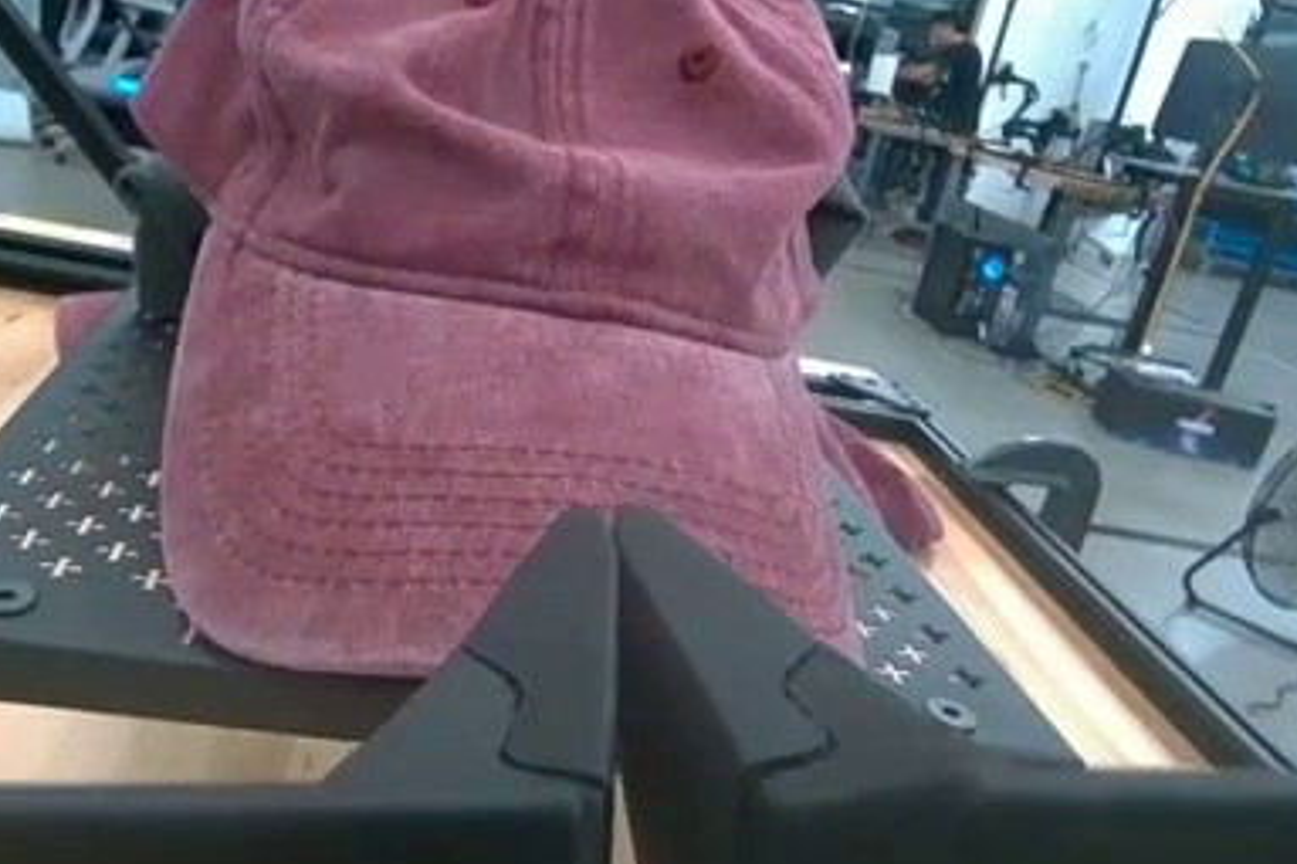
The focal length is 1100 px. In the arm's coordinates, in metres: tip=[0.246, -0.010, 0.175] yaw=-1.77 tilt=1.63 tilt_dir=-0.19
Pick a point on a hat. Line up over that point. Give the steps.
Hat: pixel (496, 110)
Where the gripper would land: below the image
Gap right in the image ~ -0.018 m
Gap up in the image ~ 0.133 m
Image right, in the arm's axes = (cos(yaw), sin(yaw)) = (cos(-1.77), sin(-1.77)) = (-0.198, -0.980)
Image up, in the arm's axes = (-sin(yaw), cos(yaw)) = (0.980, -0.198)
Move = gap right * image right + gap up * image up = -0.018 * (-0.198, -0.980) + 0.133 * (0.980, -0.198) = (0.134, -0.009) m
New position = tip + move = (0.246, -0.010) + (0.134, -0.009) = (0.380, -0.019) m
Length of the move = sqrt(0.134**2 + (-0.009)**2) = 0.134 m
Lined up before moving (within 0.02 m)? 0.134 >= 0.02, so no
